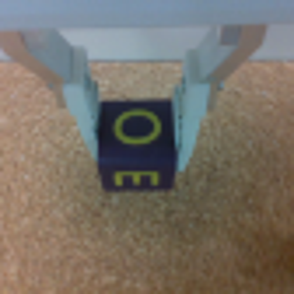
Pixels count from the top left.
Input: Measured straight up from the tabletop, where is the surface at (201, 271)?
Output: 0 mm.
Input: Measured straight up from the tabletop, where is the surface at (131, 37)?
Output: 17 mm.
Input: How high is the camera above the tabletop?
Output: 260 mm.
